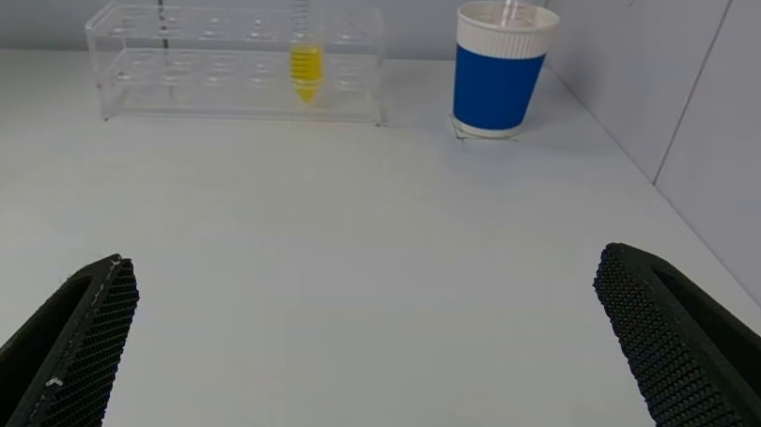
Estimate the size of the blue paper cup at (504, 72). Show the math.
Physical span ≈ 8.9 cm
Endpoints: (502, 137), (507, 25)
Span in pixels = √((507 - 502)² + (137 - 25)²) = 112 px
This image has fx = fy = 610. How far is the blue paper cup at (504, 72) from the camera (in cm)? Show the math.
Depth = focal length × physical span / span in pixels = 610 × 8.9 / 112 = 48.5 cm
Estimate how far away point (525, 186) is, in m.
0.440
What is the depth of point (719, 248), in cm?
37.6
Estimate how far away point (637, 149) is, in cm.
47.3
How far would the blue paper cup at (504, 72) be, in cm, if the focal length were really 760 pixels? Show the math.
Depth = focal length × physical span / span in pixels = 760 × 8.9 / 112 = 60.4 cm
